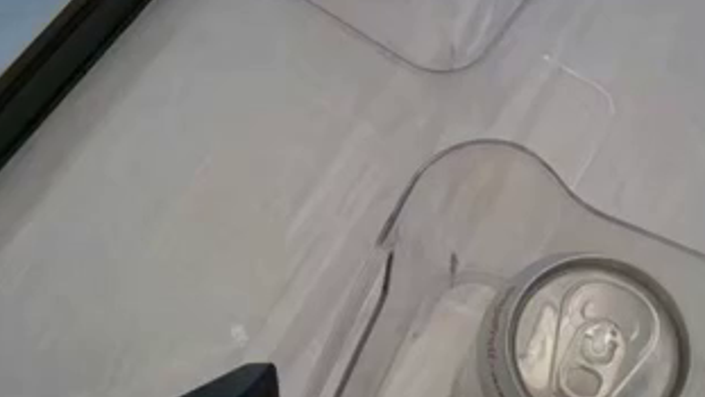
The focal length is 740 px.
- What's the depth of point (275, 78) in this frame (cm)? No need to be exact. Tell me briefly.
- The distance between the lens and point (275, 78) is 38cm.
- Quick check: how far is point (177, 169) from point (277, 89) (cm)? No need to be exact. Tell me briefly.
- Point (177, 169) and point (277, 89) sit about 6cm from each other.
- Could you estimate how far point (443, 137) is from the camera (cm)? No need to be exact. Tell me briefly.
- From the lens, point (443, 137) is about 36cm away.
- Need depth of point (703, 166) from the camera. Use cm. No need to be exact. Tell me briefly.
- Seen from the camera, point (703, 166) lies at a depth of 35cm.
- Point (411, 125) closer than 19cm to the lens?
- No.
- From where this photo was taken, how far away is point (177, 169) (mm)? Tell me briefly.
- Seen from the camera, point (177, 169) lies at a depth of 364mm.
